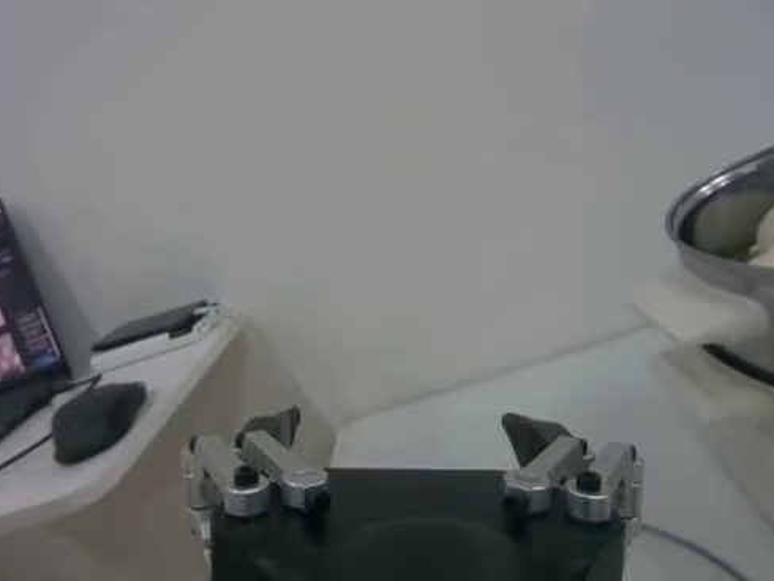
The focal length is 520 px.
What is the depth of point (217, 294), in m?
0.699
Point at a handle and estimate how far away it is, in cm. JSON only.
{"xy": [705, 314], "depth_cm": 29.5}
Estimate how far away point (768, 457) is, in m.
0.331
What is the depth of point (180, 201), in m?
0.664
